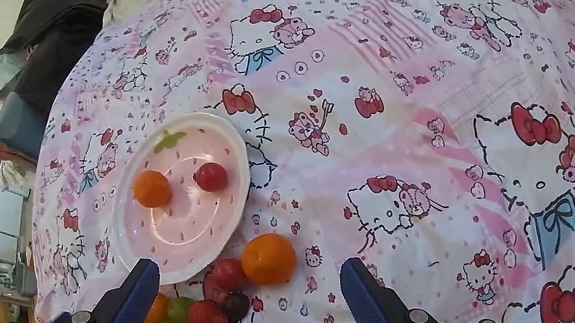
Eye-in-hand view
> What's the minimum gripper opening that fits around the cherry tomato at pixel column 212, row 177?
Around 0.031 metres.
